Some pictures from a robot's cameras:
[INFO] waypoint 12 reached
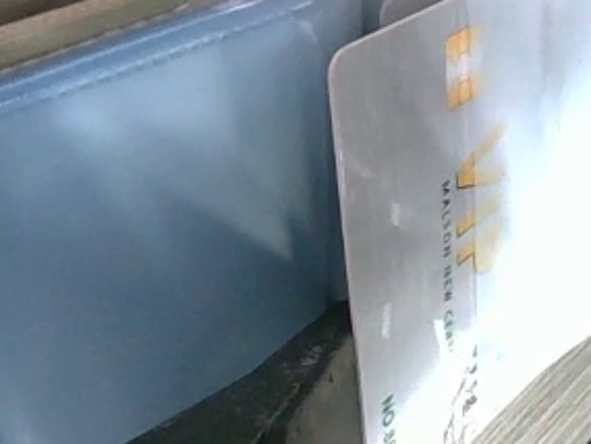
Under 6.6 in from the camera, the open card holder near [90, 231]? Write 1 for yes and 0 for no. 1
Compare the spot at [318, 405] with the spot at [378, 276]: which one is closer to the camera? the spot at [318, 405]
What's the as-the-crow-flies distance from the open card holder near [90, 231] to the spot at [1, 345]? roughly 0.6 in
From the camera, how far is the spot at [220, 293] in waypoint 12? roughly 5.1 in
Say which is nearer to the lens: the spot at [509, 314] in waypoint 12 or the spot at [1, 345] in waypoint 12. the spot at [1, 345] in waypoint 12
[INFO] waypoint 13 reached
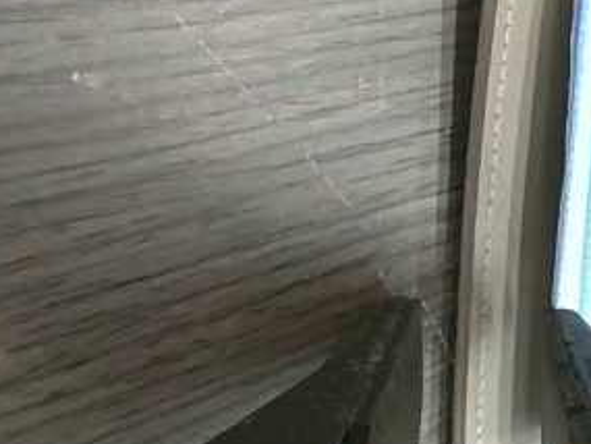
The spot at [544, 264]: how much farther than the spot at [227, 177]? roughly 1.3 in
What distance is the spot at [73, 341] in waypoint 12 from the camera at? roughly 4.6 in
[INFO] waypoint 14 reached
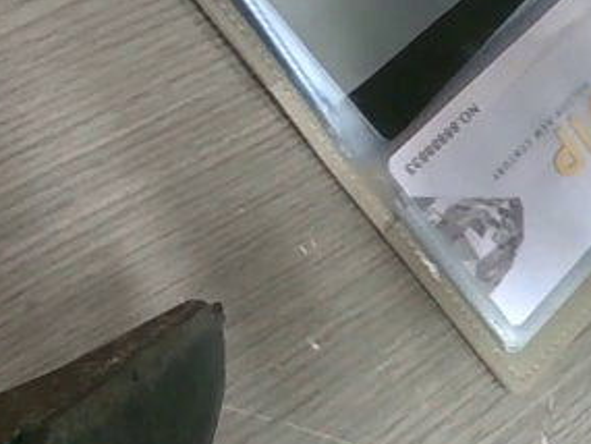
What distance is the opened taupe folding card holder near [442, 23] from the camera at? roughly 8.3 in
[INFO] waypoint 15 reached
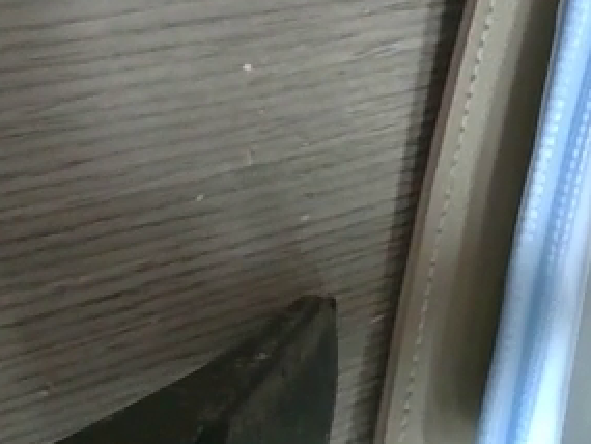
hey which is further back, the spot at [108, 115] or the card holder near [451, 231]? the card holder near [451, 231]
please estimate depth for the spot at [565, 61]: roughly 5.7 in
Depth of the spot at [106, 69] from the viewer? roughly 5.3 in
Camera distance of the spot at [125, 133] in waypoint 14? roughly 8.0 in
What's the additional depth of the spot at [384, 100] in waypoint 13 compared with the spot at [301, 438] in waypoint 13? roughly 2.0 in
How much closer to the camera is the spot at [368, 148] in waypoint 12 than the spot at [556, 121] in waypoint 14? 3.6 in
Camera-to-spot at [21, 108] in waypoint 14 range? roughly 7.7 in
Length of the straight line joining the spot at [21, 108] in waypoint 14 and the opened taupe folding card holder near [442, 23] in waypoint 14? roughly 3.7 in
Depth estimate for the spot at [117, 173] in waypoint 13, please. roughly 4.7 in
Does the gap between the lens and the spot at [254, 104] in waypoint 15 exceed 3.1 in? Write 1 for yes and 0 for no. 1
